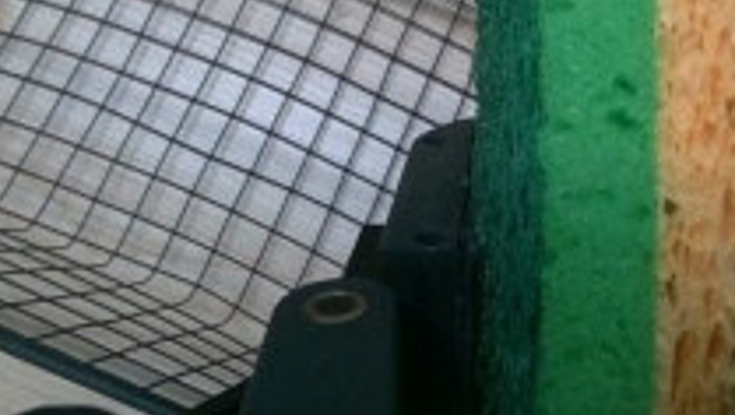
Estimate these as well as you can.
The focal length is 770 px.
### Find the distance between the sponge at [613, 188] and the camera. No need to be exact. Reply in plain English.
Measured from the camera, the sponge at [613, 188] is 7 centimetres away.

### Roughly how far is the sponge at [613, 188] from pixel [645, 79] in the actual scene? No need to be exact. Reply in plain English.
The vector from the sponge at [613, 188] to pixel [645, 79] has a length of 1 centimetre.

### Find the depth of pixel [191, 82]. No need to be exact. Reply in plain English.
The range from the camera to pixel [191, 82] is 25 centimetres.

### Measure pixel [518, 124] to pixel [191, 82], straight line. No need to be exact. Reply in plain English.
The vector from pixel [518, 124] to pixel [191, 82] has a length of 19 centimetres.

### Depth estimate for pixel [251, 184], please. No need to be exact. Reply in plain English.
Pixel [251, 184] appears at a camera distance of 24 centimetres.

